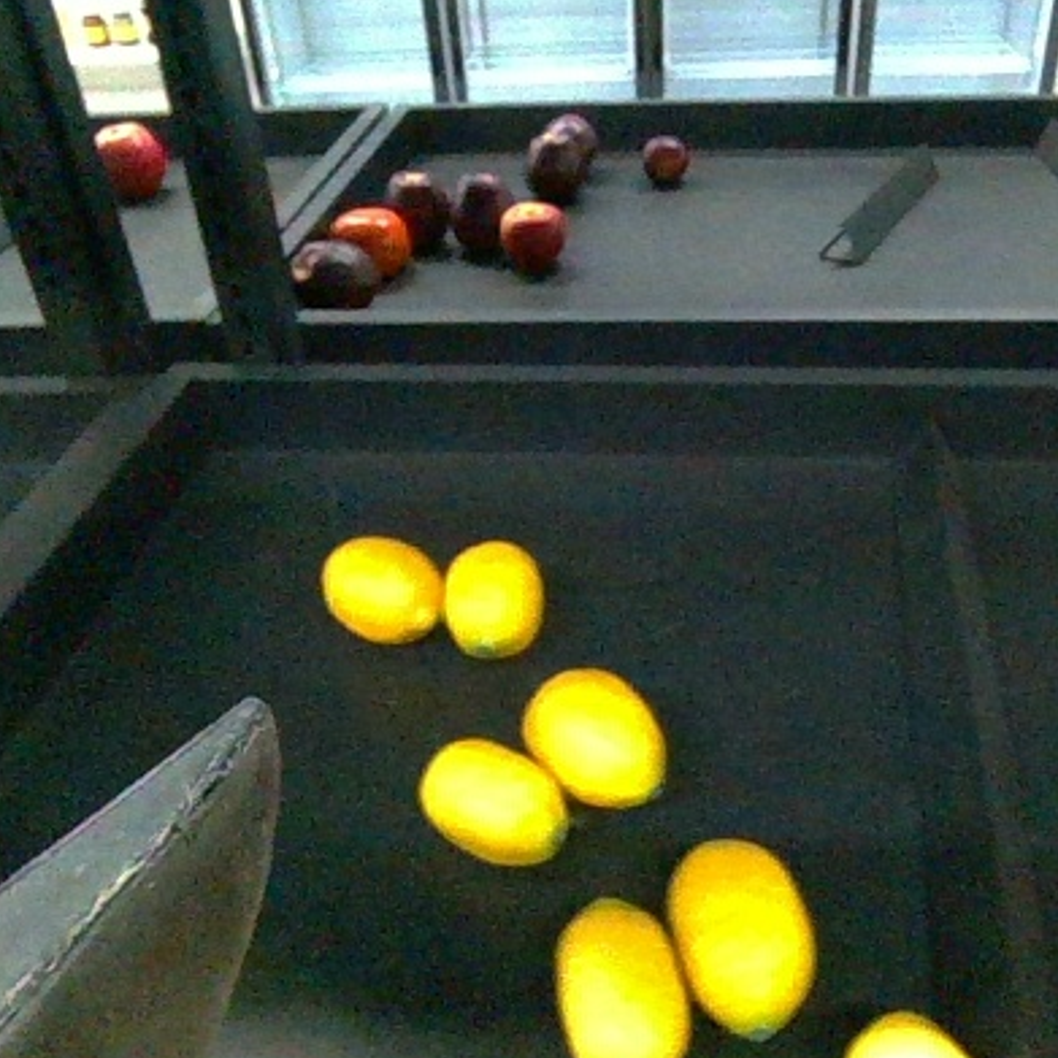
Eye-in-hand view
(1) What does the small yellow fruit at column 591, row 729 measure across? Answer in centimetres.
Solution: 9 centimetres
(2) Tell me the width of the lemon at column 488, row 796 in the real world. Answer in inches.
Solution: 2 inches
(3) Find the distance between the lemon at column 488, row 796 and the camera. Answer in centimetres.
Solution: 56 centimetres
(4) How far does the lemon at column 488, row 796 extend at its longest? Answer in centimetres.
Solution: 8 centimetres
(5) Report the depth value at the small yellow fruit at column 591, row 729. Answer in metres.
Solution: 0.59 metres
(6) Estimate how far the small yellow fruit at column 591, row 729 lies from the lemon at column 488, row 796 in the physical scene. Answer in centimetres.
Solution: 7 centimetres
